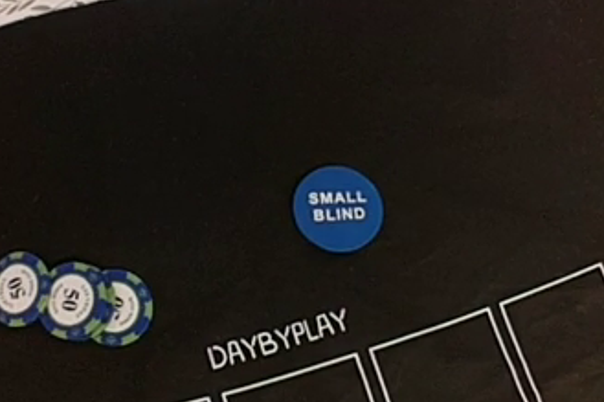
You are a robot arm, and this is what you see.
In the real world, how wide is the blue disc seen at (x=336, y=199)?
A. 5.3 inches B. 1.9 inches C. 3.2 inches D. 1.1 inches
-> B. 1.9 inches
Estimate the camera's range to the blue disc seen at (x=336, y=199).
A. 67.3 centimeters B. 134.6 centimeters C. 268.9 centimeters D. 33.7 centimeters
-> D. 33.7 centimeters
